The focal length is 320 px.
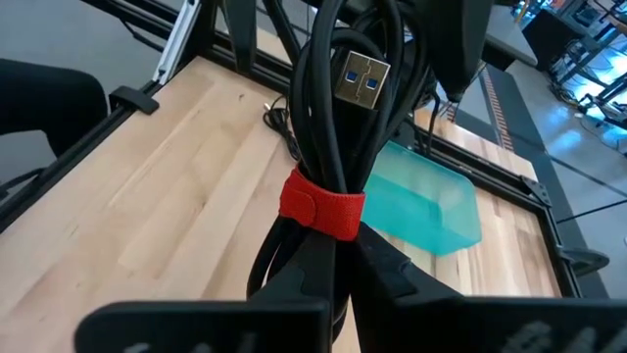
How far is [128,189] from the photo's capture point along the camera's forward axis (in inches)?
14.50

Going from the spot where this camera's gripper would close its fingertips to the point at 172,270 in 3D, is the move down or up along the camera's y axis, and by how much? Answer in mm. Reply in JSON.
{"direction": "down", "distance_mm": 77}

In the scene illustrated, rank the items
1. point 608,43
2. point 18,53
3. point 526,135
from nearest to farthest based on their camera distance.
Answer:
point 18,53 → point 526,135 → point 608,43

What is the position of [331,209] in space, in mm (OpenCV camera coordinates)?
(6, 9, 93)

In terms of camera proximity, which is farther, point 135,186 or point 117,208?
point 135,186

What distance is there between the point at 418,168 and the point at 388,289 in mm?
494

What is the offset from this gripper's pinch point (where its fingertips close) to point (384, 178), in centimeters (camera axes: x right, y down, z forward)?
(11.0, -1.9, 42.3)

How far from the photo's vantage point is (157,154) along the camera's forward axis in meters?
0.410

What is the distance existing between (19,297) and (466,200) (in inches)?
21.64

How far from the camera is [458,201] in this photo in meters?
0.513

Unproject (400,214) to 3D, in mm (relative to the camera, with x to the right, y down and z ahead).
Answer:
(119, 48, 430)

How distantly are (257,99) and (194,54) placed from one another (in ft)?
0.454

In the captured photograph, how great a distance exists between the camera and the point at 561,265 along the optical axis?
0.546 metres

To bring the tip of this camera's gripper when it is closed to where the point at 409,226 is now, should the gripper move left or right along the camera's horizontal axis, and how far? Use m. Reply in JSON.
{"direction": "right", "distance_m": 0.126}

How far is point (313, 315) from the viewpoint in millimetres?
34

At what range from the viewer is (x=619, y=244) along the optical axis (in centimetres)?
239.1

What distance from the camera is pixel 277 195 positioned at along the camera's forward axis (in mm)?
439

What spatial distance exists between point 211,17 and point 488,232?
0.602m

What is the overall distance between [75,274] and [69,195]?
0.302 ft

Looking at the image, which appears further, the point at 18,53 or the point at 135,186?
the point at 18,53

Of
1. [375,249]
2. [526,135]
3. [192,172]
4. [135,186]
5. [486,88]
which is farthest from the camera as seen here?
[486,88]

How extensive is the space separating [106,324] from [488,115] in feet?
11.199

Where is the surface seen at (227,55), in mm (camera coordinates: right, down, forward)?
(-153, -223, 569)

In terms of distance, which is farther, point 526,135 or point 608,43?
point 608,43

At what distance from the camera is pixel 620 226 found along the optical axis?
2.561m

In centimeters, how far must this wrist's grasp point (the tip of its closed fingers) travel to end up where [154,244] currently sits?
30.0

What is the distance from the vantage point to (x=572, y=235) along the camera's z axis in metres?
2.245
